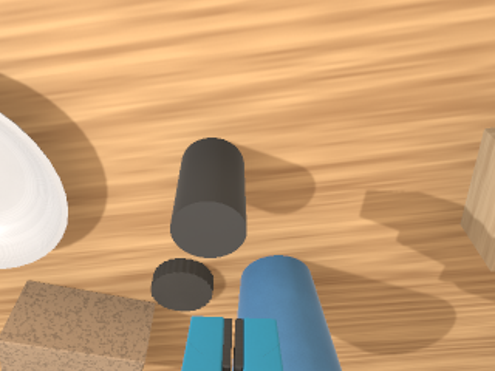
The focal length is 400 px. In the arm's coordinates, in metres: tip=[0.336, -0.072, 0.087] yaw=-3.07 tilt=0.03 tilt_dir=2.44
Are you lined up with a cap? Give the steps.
Cap: pixel (183, 285)
Spot straight below the gripper: (232, 216)
Gap right in the image ≈ -0.029 m
Gap up in the image ≈ -0.090 m
Image right, in the arm's axes = (cos(yaw), sin(yaw)) = (cos(-3.07), sin(-3.07)) = (-0.997, -0.072)
Image up, in the arm's axes = (-sin(yaw), cos(yaw)) = (0.072, -0.997)
Move = gap right × image right + gap up × image up = -0.029 × (-0.997, -0.072) + (-0.090) × (0.072, -0.997) = (0.022, 0.092) m
Goal = tip + move = (0.336, -0.072) + (0.022, 0.092) = (0.358, 0.020) m
Length of the move = √(0.022² + 0.092²) = 0.095 m
Lined up (within 0.02 m)? 0.095 ≥ 0.02, so no
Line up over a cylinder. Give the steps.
Cylinder: pixel (211, 200)
Spot straight below the gripper: (232, 216)
Gap right in the image ≈ -0.008 m
Gap up in the image ≈ 0.008 m
Image right, in the arm's axes = (cos(yaw), sin(yaw)) = (cos(-3.07), sin(-3.07)) = (-0.997, -0.072)
Image up, in the arm's axes = (-sin(yaw), cos(yaw)) = (0.072, -0.997)
Move = gap right × image right + gap up × image up = -0.008 × (-0.997, -0.072) + 0.008 × (0.072, -0.997) = (0.009, -0.007) m
Goal = tip + move = (0.336, -0.072) + (0.009, -0.007) = (0.345, -0.079) m
Length of the move = √(0.009² + (-0.007)²) = 0.011 m
Already lined up (within 0.02 m)? 0.011 < 0.02, so yes
